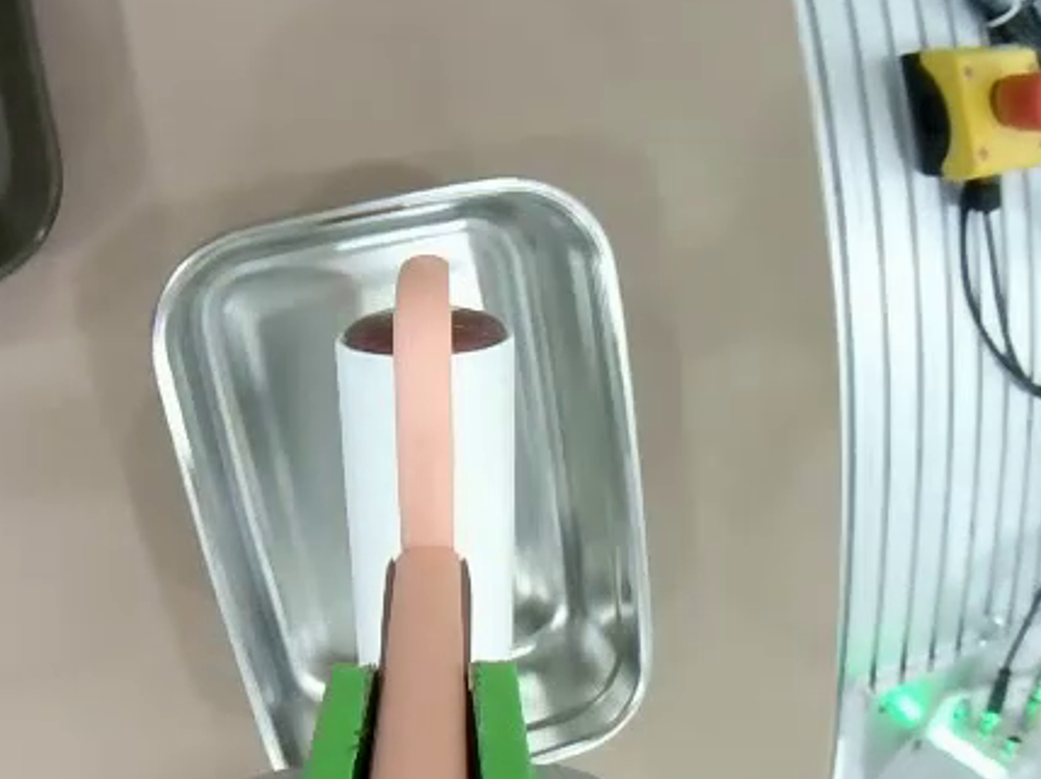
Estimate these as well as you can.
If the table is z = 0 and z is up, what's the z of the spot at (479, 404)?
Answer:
91 mm
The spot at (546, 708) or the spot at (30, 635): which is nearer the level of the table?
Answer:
the spot at (30, 635)
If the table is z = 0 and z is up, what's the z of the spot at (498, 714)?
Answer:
172 mm
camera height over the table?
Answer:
284 mm
